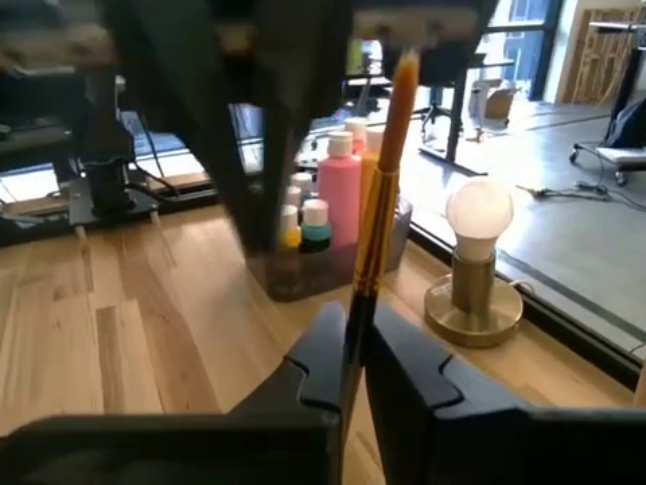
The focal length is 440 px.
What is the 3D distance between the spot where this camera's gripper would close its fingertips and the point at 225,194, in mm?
50

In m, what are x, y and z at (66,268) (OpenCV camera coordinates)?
(-0.333, 0.034, 0.558)

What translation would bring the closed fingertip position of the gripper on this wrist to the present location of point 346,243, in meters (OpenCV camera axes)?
(0.018, -0.018, 0.401)

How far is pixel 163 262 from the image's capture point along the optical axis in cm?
57.4

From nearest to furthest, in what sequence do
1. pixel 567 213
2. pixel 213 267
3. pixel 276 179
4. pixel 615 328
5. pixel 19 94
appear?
pixel 276 179 < pixel 19 94 < pixel 213 267 < pixel 615 328 < pixel 567 213

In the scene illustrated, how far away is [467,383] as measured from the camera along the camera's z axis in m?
0.066

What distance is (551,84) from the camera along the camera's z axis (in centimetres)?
458.2

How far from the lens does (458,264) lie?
0.418m

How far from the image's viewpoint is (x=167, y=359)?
41.5cm

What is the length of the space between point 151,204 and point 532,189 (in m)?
2.791

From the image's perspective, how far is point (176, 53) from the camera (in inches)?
4.76

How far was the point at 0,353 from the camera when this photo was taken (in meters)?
0.422

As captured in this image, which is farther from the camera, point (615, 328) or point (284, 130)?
point (615, 328)

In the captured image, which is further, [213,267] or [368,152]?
[213,267]

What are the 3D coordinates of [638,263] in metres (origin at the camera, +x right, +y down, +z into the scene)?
(1.528, 0.101, 2.111)

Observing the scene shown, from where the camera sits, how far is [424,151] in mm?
3683

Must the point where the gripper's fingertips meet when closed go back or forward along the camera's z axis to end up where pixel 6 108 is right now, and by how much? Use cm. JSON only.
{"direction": "forward", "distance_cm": 4.0}

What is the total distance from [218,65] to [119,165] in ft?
1.967

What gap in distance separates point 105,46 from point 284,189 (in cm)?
7.9

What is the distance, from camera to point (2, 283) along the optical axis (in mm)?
528

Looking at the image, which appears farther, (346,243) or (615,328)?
(615,328)

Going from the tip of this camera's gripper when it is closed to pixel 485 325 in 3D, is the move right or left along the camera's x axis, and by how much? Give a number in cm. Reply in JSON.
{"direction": "right", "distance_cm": 14.7}

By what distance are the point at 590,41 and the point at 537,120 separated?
0.918 metres

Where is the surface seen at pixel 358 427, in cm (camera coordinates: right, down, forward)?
(2.8, 14.7, 34.6)

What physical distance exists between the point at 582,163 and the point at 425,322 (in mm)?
3523

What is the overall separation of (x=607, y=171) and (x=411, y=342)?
3.760 metres

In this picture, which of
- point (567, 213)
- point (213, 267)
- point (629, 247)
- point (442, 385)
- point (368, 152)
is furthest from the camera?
point (567, 213)
